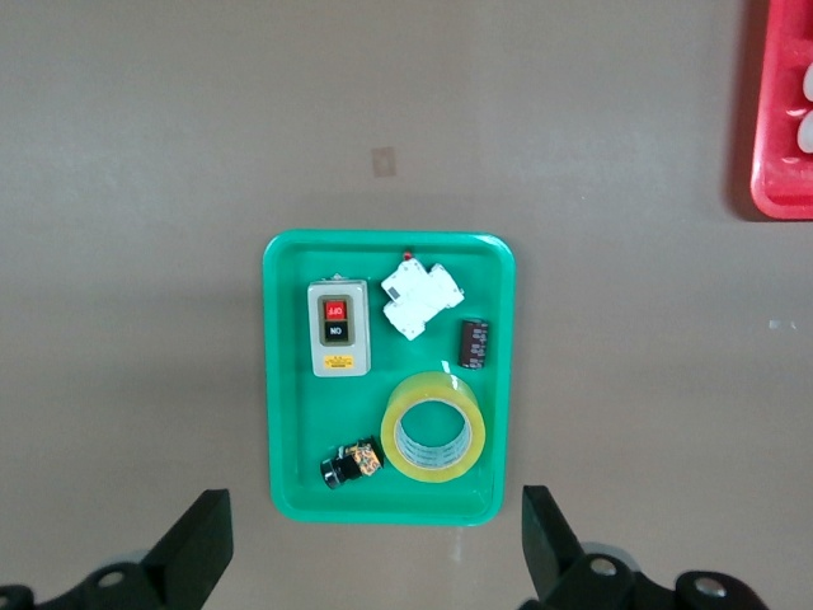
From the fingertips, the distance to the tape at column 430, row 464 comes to 385 mm.
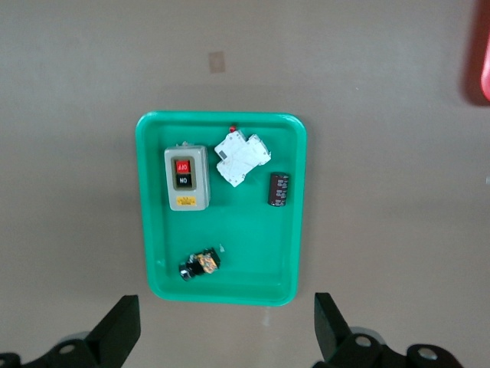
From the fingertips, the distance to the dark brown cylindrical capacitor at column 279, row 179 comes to 309 mm.
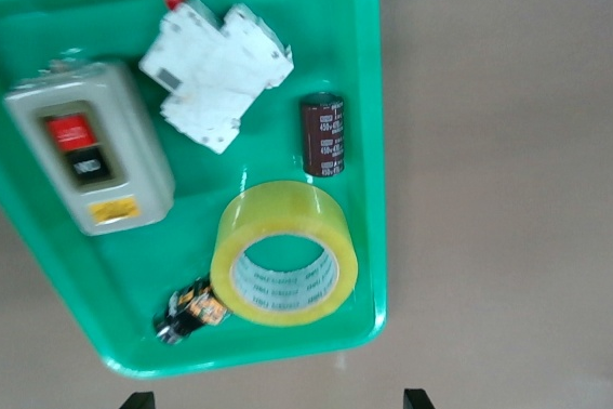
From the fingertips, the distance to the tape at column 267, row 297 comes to 186 mm.
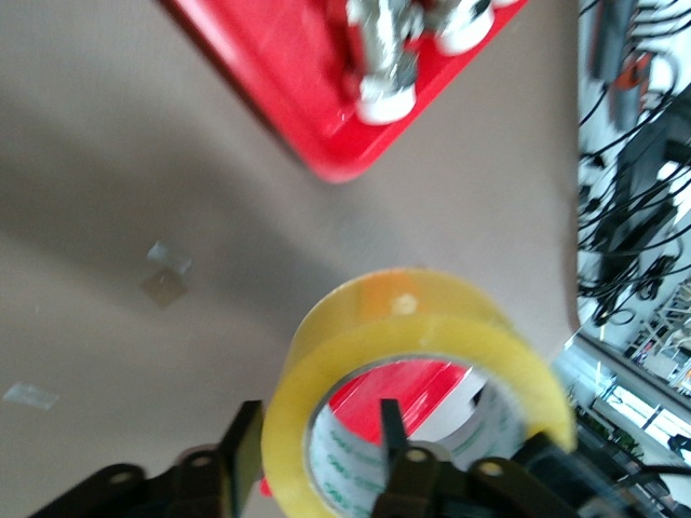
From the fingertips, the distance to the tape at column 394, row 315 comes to 57 mm.
